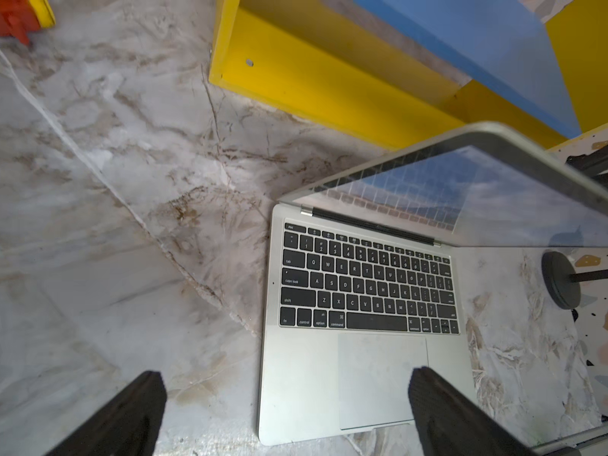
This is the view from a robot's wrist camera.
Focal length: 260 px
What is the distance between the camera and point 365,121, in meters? 0.377 m
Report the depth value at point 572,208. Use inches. 6.6 in
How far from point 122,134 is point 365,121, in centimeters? 30.0 cm
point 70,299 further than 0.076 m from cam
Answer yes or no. Yes
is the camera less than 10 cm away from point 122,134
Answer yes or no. No
